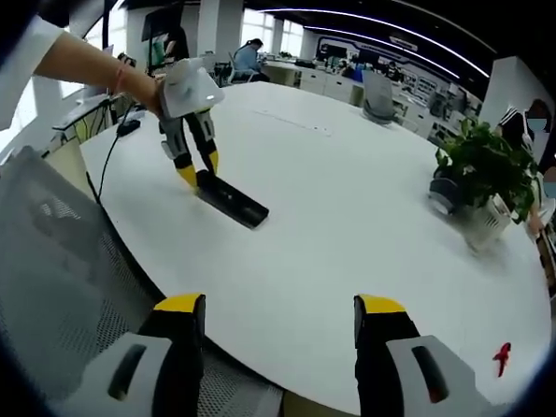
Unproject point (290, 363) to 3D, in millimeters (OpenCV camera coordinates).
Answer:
(13, 169, 166)

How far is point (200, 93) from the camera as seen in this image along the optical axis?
198mm

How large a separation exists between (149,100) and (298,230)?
11.82 inches

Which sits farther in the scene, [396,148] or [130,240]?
[396,148]

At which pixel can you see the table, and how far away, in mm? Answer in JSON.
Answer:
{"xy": [356, 208], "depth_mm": 348}

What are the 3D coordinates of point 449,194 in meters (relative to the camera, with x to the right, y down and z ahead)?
(0.407, -0.034, 0.336)

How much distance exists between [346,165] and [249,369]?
445mm

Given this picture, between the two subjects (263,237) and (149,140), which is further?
(149,140)

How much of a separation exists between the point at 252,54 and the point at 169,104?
8.881 feet

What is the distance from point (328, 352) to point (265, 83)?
1324 mm

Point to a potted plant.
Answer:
(482, 175)

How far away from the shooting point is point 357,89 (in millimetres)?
2023

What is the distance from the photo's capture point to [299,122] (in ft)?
1.99

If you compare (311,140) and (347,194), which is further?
(311,140)

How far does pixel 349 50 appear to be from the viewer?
3.16 metres

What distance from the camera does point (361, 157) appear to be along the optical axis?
48.9 centimetres

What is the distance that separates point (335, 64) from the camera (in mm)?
3317

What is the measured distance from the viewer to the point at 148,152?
16.33 inches

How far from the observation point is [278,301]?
0.22 m
